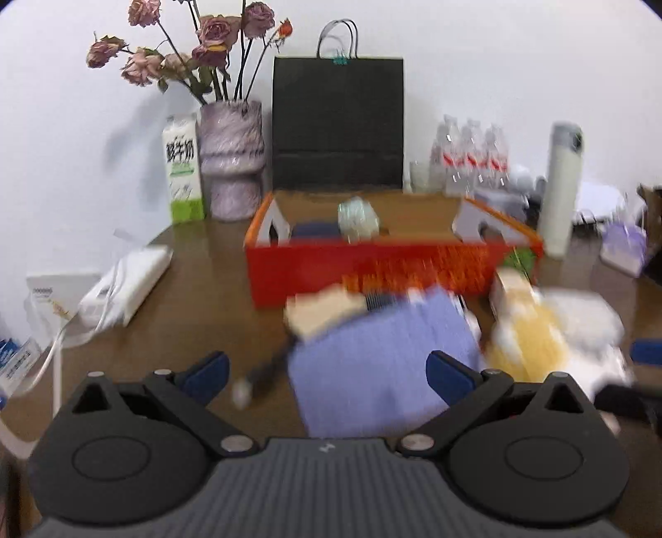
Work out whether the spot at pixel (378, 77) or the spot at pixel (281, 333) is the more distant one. The spot at pixel (378, 77).
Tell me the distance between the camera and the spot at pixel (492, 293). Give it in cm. 28.5 centimetres.
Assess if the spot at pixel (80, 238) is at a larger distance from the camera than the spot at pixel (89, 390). Yes.
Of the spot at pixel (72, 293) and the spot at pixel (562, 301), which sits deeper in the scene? The spot at pixel (72, 293).
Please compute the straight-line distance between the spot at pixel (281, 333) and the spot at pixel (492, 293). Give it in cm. 21.2 centimetres.
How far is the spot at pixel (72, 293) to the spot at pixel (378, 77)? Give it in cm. 104.9 centimetres.
